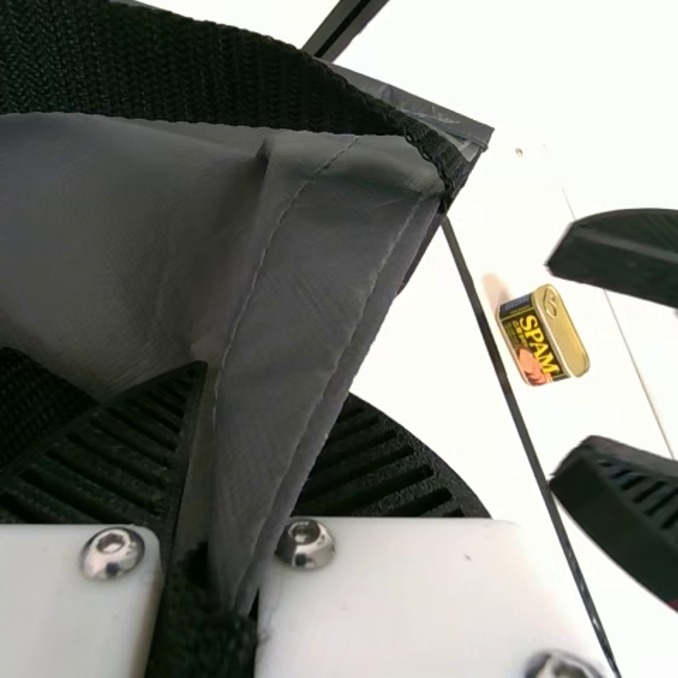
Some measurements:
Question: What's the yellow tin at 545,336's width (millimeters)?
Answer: 70 mm

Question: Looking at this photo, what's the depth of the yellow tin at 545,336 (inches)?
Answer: 21.6 in

